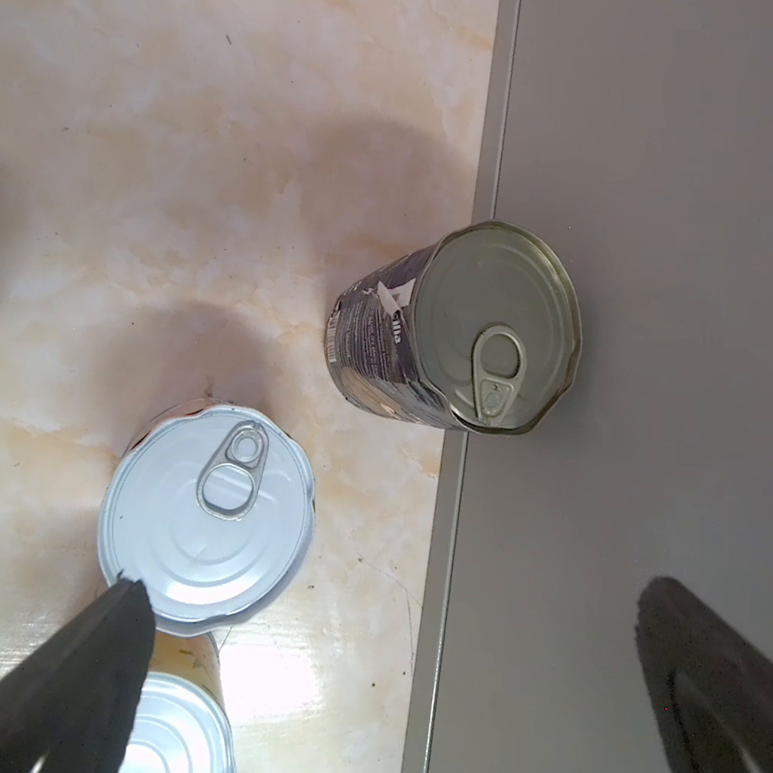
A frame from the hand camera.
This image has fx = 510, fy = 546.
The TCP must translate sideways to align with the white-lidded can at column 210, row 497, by 6 centimetres left.
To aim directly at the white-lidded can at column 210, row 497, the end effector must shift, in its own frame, down.
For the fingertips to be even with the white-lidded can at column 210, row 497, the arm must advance 8 centimetres.
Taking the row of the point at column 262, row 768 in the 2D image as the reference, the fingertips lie above it.
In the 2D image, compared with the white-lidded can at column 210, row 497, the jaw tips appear lower.
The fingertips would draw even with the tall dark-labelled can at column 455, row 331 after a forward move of 10 centimetres.
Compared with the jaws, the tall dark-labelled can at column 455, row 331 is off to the right.
